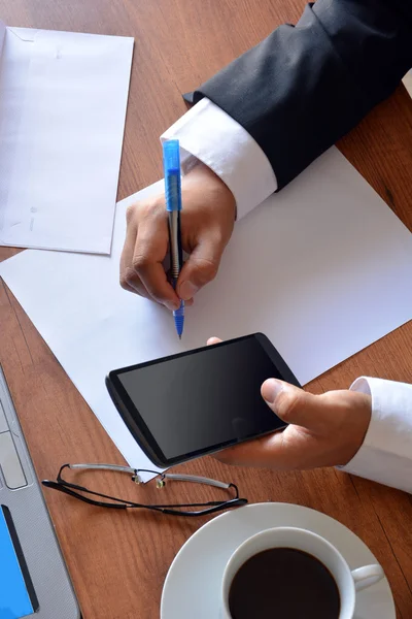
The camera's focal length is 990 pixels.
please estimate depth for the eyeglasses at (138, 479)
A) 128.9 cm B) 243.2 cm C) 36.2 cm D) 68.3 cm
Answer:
D)
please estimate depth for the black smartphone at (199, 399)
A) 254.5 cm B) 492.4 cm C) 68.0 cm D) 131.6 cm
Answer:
C)
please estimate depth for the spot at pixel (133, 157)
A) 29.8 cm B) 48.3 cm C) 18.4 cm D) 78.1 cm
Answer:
D)
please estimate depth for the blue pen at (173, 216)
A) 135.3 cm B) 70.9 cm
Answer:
B)
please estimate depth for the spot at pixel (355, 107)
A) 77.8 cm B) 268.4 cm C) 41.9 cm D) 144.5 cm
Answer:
A)
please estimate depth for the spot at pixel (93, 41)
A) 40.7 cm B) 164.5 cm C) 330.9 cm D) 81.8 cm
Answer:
D)
